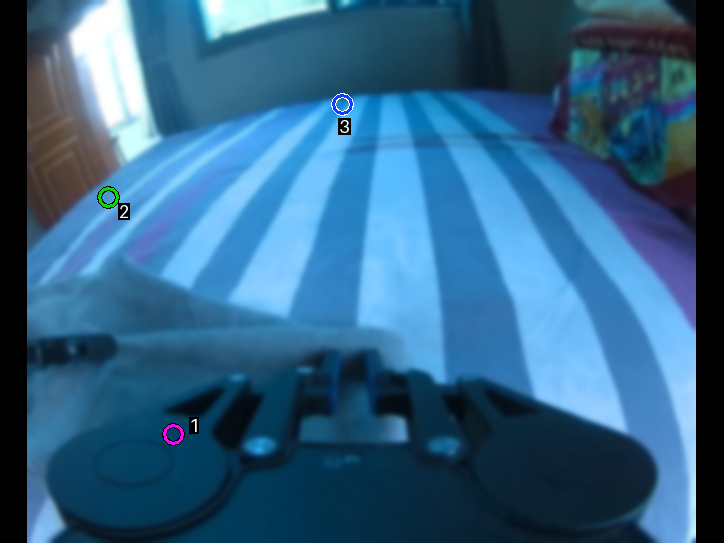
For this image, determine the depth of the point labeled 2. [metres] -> About 0.585 meters.
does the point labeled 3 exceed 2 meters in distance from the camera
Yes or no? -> No.
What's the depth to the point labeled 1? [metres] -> About 0.055 meters.
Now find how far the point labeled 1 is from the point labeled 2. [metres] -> About 0.813 meters.
